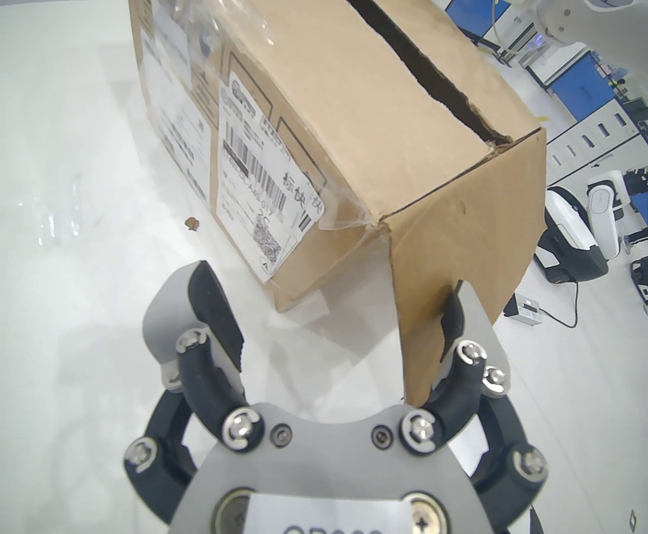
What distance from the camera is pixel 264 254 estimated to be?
0.174 m

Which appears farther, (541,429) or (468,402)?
(541,429)

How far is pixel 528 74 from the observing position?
4.202 metres

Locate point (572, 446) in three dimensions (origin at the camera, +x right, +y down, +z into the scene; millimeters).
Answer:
(1433, 1071, 1263)

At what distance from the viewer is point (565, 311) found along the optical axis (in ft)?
5.517

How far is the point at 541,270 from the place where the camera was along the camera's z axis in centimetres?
171.1

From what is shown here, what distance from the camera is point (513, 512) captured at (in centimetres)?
5.2

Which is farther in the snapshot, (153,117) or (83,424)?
(153,117)

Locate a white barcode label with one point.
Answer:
[264,212]

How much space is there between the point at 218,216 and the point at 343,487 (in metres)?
0.210

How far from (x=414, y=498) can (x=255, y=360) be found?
0.174 m

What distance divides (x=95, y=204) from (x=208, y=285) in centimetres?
17.5

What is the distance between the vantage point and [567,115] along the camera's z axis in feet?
13.437

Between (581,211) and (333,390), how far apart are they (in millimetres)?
2258

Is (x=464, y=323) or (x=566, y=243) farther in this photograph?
(x=566, y=243)

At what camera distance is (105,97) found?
0.718 ft

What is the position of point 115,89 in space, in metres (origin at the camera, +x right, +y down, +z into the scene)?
(-0.220, -0.181, 0.226)

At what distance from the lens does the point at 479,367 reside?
77mm
